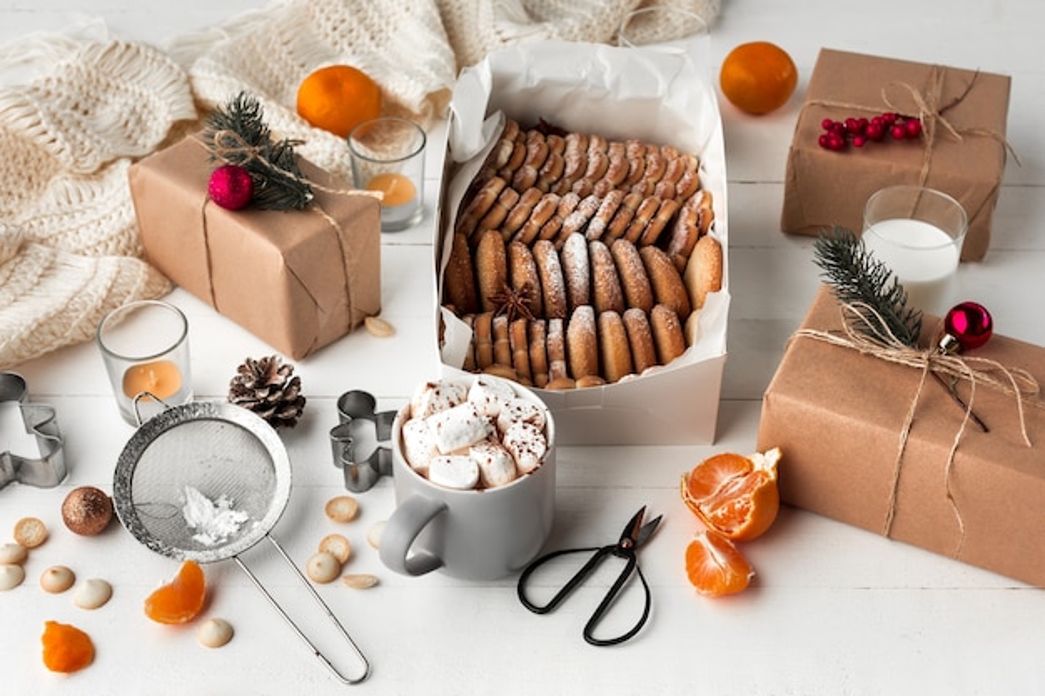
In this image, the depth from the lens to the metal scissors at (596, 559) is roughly 113.5 cm.
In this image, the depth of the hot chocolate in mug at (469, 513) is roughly 107.6 cm.
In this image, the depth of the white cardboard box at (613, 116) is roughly 138.8 cm.
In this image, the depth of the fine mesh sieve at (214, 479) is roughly 115.6 cm.
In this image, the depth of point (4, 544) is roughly 114.0 cm.
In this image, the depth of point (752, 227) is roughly 138.5 cm.
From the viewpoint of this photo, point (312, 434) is 122.0 cm away.
